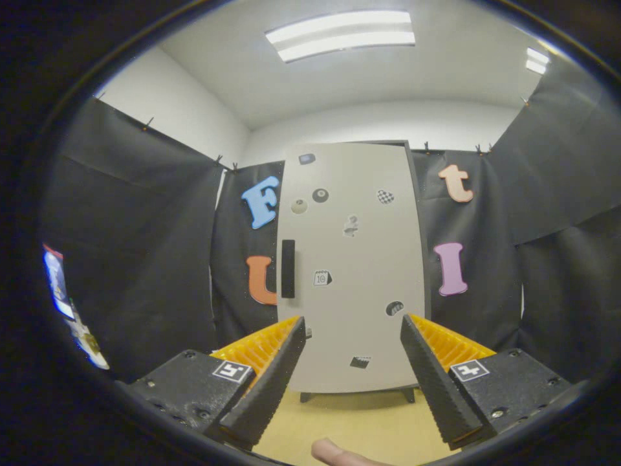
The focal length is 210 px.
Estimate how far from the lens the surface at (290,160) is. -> 58.2 centimetres.
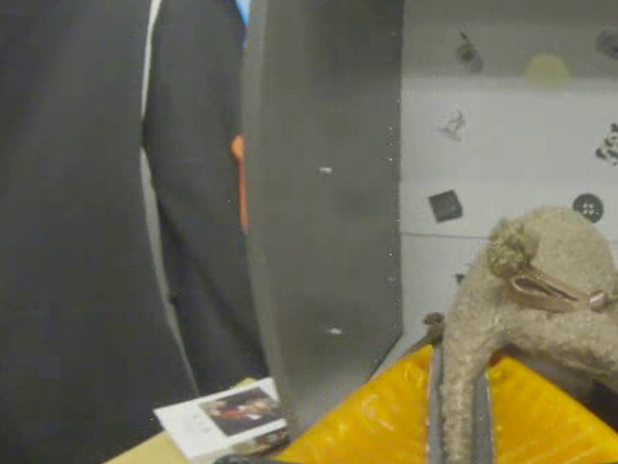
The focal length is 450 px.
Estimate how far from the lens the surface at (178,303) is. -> 113.4 centimetres.
